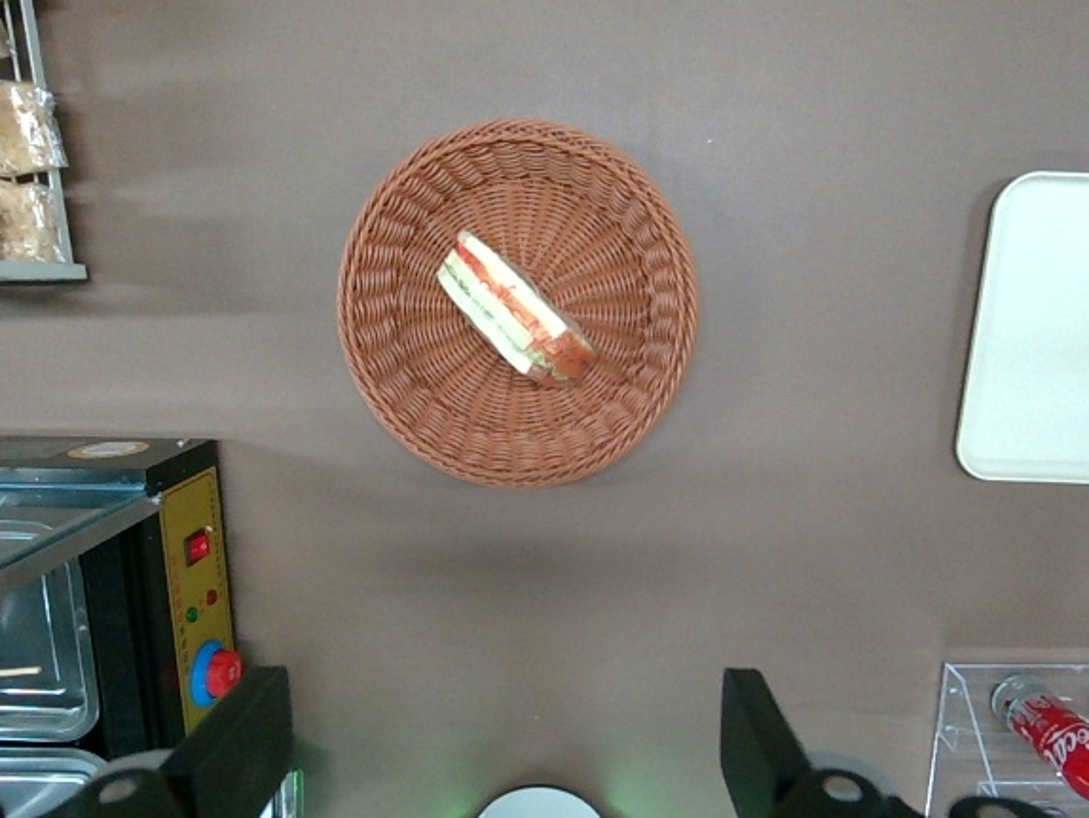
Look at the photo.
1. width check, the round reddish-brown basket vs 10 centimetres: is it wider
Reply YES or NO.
YES.
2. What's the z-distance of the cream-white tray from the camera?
63.7 centimetres.
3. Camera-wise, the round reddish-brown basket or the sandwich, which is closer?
The sandwich.
